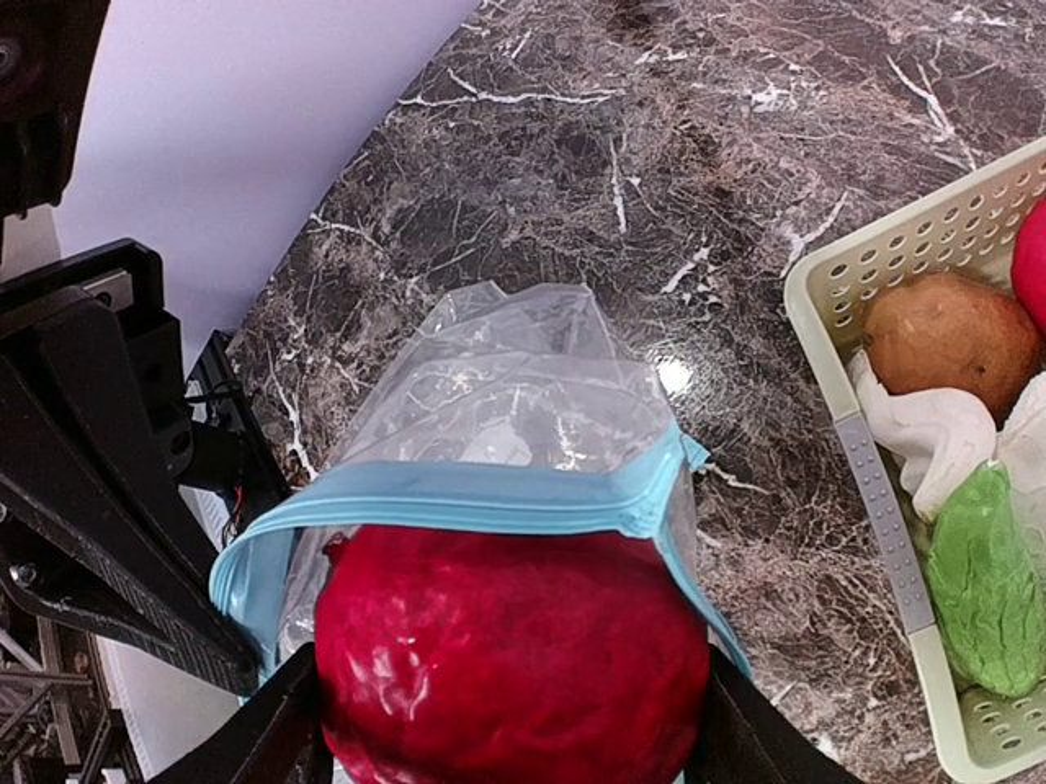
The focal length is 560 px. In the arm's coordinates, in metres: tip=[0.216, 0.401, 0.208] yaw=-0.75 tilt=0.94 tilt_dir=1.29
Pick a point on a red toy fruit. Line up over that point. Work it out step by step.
Red toy fruit: pixel (507, 645)
Going straight down, the gripper lands at: (509, 677)
Error right in the picture ≈ 0.015 m
Error up in the picture ≈ 0.009 m
Picture right, in the arm's axes = (cos(yaw), sin(yaw)) = (cos(-0.75), sin(-0.75)) = (0.732, -0.682)
Picture up, in the arm's axes = (-sin(yaw), cos(yaw)) = (0.682, 0.732)
Move = error right * picture right + error up * picture up = 0.015 * (0.732, -0.682) + 0.009 * (0.682, 0.732) = (0.017, -0.004) m
New position = tip + move = (0.216, 0.401) + (0.017, -0.004) = (0.233, 0.397) m
Distance to move = sqrt(0.017^2 + (-0.004)^2) = 0.017 m
Lined up before the move (within 0.02 m)? 0.017 < 0.02, so yes
